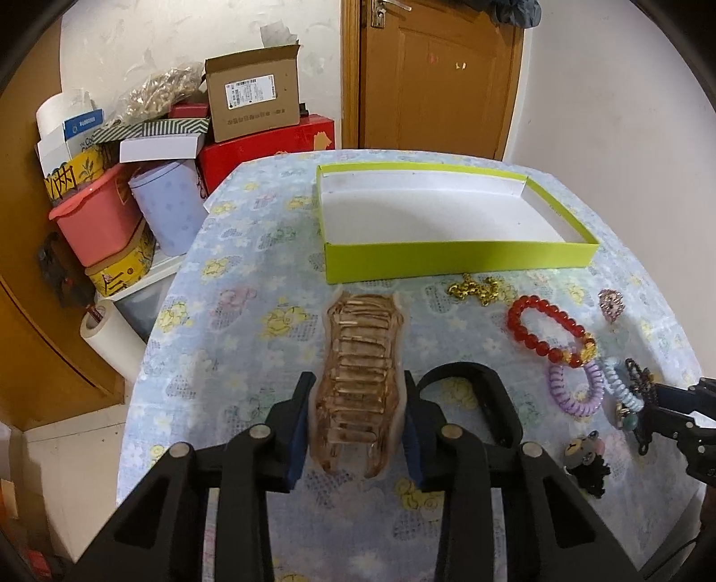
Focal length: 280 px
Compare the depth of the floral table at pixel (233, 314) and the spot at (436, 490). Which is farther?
The floral table at pixel (233, 314).

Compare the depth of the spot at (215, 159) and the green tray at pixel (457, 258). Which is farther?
The spot at (215, 159).

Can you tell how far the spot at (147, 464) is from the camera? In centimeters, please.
10.2 centimeters.

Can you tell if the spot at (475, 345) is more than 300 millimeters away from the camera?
No.

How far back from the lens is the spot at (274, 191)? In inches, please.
11.6 inches.

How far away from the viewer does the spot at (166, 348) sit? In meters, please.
0.154 meters.

